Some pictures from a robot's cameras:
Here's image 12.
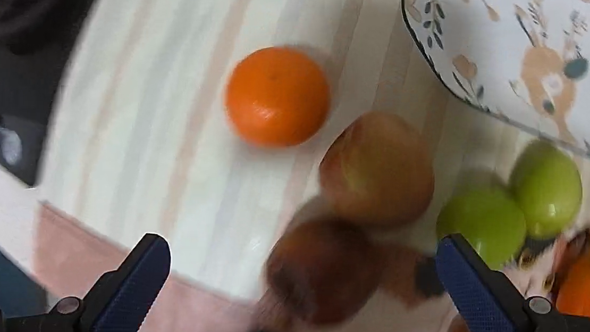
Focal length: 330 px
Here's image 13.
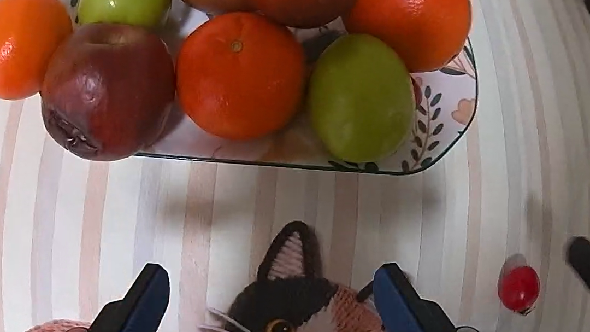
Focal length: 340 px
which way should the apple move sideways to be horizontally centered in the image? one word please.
right
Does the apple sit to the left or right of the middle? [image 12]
right
